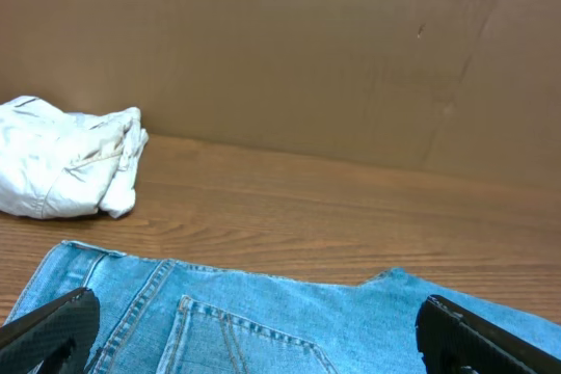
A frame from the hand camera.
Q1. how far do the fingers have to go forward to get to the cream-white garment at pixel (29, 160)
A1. 26.6 cm.

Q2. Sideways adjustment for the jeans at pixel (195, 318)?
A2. 5.3 cm left.

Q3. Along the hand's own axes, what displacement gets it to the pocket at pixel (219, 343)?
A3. 3.2 cm left, then 14.5 cm down, then 10.6 cm forward.

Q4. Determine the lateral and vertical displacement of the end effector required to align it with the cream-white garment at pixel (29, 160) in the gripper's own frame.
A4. 25.1 cm left, then 6.0 cm down.

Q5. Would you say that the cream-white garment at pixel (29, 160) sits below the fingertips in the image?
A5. No.

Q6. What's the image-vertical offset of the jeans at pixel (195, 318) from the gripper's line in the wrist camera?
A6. 14.1 cm down.

